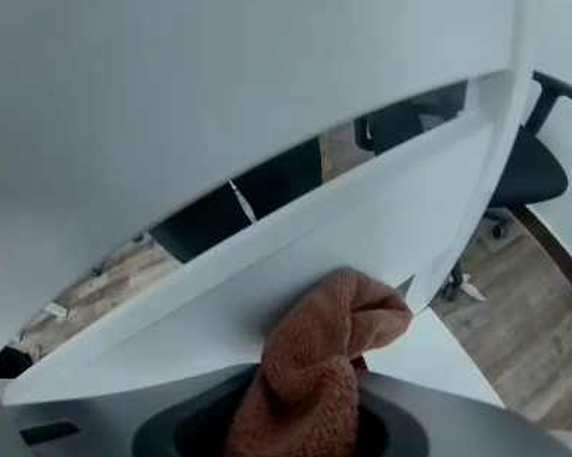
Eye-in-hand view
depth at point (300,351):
3.2 inches.
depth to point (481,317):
21.9 inches.
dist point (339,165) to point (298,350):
45.1 inches.
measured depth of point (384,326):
4.2 inches.
